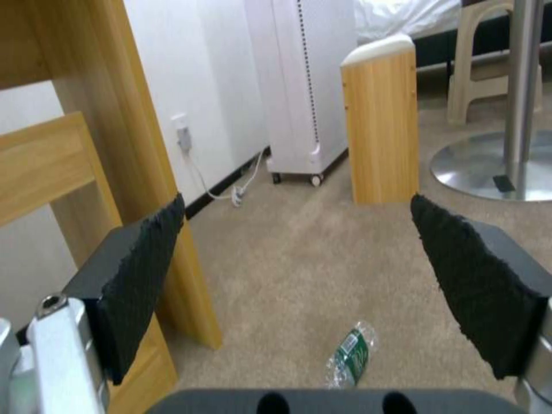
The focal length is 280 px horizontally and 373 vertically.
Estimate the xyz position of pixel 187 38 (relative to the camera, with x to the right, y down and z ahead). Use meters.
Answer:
(-0.449, -0.626, 1.386)

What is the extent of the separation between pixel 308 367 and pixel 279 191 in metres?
0.858

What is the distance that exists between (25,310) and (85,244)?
51.1 centimetres

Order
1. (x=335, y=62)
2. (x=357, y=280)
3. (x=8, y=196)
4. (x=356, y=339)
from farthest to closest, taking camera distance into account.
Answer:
(x=335, y=62)
(x=357, y=280)
(x=356, y=339)
(x=8, y=196)

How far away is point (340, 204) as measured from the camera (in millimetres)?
1125

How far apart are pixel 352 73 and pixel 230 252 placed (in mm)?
653

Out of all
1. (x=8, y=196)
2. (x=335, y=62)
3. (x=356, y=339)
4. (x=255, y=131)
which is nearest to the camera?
(x=8, y=196)

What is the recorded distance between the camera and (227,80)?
1606mm

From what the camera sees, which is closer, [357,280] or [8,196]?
[8,196]

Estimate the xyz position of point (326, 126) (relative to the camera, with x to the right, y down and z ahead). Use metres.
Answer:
(0.232, -0.279, 1.307)

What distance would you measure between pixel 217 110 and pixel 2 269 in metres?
1.028

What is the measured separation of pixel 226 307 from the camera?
822mm

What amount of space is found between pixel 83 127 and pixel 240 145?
123.4 centimetres

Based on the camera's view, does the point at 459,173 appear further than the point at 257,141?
No

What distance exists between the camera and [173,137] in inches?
52.97

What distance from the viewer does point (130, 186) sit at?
65.5cm

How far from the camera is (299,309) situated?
29.16 inches

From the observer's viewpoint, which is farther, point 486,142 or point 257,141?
point 257,141

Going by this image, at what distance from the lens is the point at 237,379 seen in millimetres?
623

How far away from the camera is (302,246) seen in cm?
96.3

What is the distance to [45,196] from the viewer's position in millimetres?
447

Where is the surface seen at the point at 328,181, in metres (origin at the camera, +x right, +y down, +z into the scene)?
(0.244, -0.087, 1.342)

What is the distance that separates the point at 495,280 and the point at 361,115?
96.0cm
